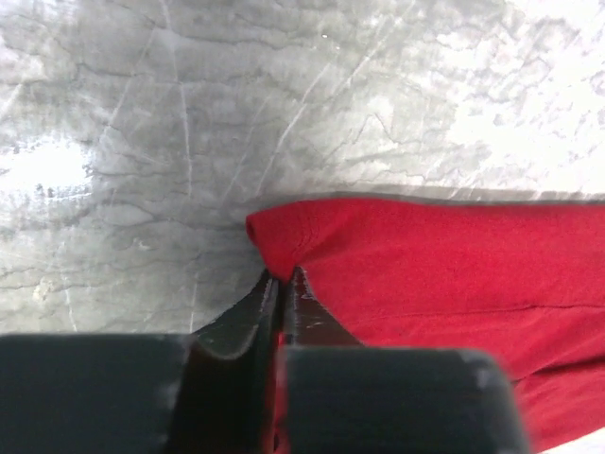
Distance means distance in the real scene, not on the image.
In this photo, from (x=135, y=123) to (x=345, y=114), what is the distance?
6.8 centimetres

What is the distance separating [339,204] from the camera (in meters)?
0.145

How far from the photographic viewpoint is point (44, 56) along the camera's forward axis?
0.093 metres

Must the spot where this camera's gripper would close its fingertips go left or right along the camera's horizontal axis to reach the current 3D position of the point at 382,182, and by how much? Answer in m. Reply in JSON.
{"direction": "right", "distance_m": 0.039}

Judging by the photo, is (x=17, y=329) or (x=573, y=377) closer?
(x=17, y=329)

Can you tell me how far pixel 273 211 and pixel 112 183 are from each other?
0.177ft

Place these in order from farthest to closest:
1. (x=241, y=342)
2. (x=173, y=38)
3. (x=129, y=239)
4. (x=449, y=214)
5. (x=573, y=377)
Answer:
(x=573, y=377) → (x=449, y=214) → (x=129, y=239) → (x=173, y=38) → (x=241, y=342)

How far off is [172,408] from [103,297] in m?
0.114

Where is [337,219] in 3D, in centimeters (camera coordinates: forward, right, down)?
(14.6, 1.4, -0.4)

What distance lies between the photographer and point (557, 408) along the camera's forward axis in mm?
326

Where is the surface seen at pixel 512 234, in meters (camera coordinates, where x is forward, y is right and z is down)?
(0.188, 0.108, 0.002)

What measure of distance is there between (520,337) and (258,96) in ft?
0.753

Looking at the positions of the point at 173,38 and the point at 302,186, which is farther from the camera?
the point at 302,186

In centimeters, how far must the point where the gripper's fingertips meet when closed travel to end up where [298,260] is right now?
0.7

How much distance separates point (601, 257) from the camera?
0.726 feet

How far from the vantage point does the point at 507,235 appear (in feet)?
0.613

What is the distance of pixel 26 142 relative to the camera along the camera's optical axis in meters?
0.101

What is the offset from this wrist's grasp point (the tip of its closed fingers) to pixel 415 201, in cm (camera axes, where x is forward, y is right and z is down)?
(1.1, 5.5, -3.0)

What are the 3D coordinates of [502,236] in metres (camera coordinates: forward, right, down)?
(0.186, 0.102, 0.004)

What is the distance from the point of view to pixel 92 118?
103 mm

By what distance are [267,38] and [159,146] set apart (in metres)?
0.046

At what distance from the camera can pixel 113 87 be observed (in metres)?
0.101

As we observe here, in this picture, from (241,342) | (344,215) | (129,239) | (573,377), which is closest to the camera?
(241,342)

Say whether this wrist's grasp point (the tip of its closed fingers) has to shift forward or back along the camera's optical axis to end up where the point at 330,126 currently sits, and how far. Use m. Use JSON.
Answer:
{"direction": "back", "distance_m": 0.020}

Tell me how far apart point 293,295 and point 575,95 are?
0.514 ft

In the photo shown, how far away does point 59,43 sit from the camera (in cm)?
9.3
